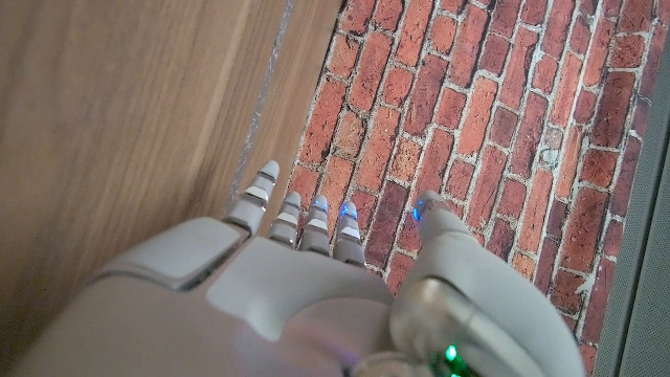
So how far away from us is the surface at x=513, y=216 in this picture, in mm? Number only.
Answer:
548
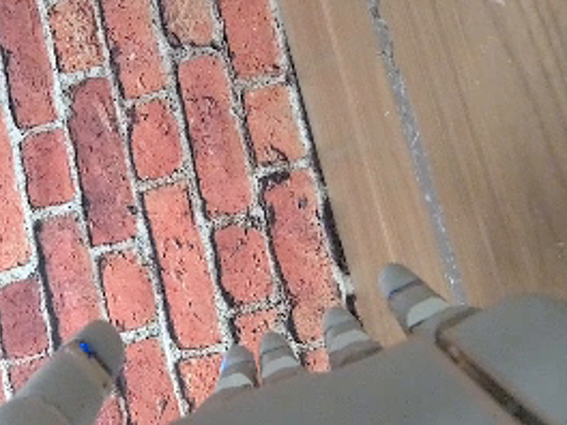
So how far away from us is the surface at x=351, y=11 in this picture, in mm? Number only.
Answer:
347
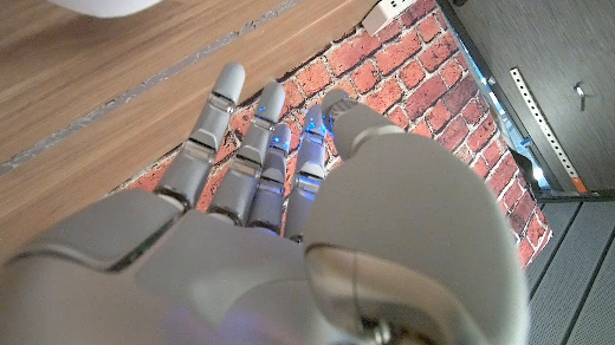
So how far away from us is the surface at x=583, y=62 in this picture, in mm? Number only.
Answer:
1421
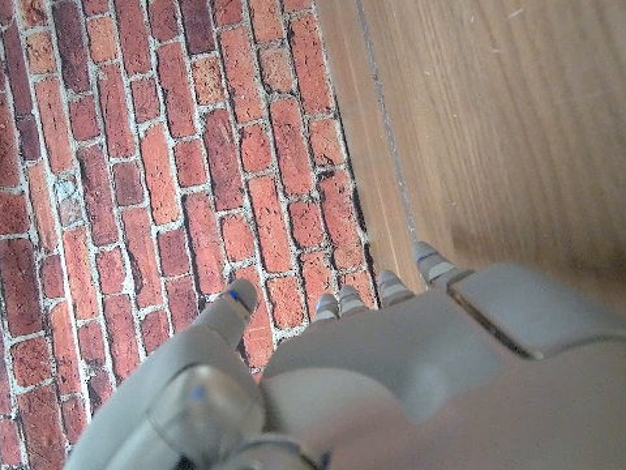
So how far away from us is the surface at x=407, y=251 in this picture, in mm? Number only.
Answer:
325
